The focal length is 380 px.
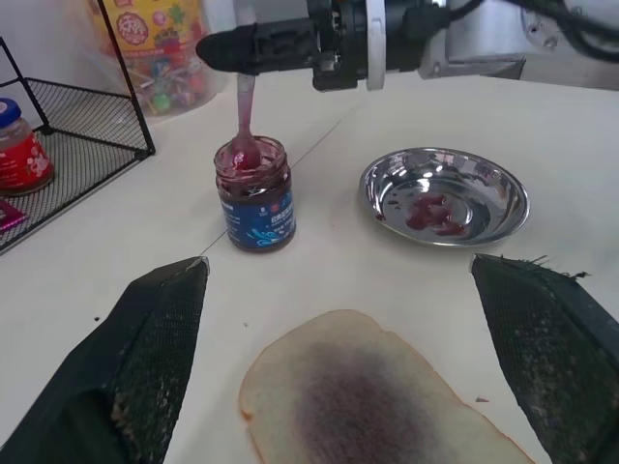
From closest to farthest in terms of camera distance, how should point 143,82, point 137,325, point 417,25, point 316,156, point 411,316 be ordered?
point 137,325, point 417,25, point 411,316, point 316,156, point 143,82

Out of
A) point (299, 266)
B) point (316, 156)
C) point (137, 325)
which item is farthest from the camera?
point (316, 156)

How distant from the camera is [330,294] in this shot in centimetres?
27.9

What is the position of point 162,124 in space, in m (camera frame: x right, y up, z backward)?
(-0.198, 0.151, -0.513)

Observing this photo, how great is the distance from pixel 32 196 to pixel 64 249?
4.26 inches

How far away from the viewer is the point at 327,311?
0.876 ft

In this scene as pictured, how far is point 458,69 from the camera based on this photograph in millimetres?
227

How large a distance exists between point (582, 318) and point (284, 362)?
18.4cm

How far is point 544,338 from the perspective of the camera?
0.235ft

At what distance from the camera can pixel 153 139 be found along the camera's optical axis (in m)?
0.479

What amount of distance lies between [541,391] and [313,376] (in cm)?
15.9

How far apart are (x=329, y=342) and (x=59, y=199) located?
1.058 ft

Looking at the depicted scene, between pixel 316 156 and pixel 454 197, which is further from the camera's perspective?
pixel 316 156

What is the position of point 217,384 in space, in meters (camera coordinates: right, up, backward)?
(-0.056, -0.090, -0.232)

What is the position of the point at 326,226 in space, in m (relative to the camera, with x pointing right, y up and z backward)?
(0.015, 0.008, -0.336)

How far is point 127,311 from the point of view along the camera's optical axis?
0.068m

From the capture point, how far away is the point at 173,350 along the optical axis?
76 mm

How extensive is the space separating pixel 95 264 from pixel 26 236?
3.54 inches

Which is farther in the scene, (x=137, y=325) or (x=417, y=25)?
(x=417, y=25)

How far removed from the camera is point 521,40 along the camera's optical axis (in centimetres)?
20.6

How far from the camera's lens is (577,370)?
0.208 feet

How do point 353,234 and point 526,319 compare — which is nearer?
point 526,319

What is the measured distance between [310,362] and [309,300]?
58mm
